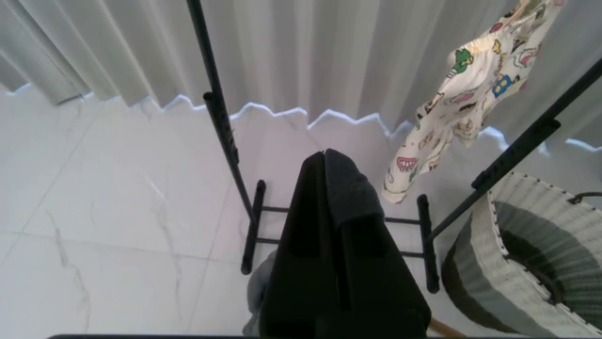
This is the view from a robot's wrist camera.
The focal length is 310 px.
The distance between the lens and point x=108, y=182 is 1.4 m.
In this image, the depth of point x=577, y=137 is roughly 1.5 m.
The image puts point x=246, y=66 at a depth of 1.4 m.
The estimated distance from point x=246, y=66 to point x=192, y=187 is 0.6 m.
The estimated depth of point x=67, y=47 from the camera is 1.3 m.
From the look of it, point x=452, y=201 is 1.3 m from the camera.
Point x=192, y=187 lies at roughly 1.4 m from the camera.
Taking depth into account, point x=161, y=26 and point x=67, y=47 are 0.5 m apart.
